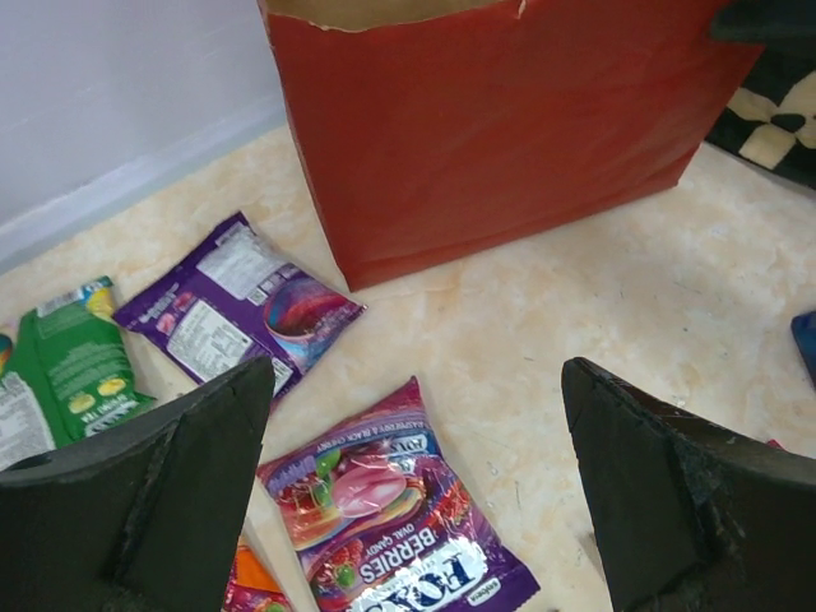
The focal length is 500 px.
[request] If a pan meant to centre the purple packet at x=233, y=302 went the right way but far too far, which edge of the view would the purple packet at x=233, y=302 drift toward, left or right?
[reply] right
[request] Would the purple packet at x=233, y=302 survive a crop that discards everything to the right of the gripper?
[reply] yes
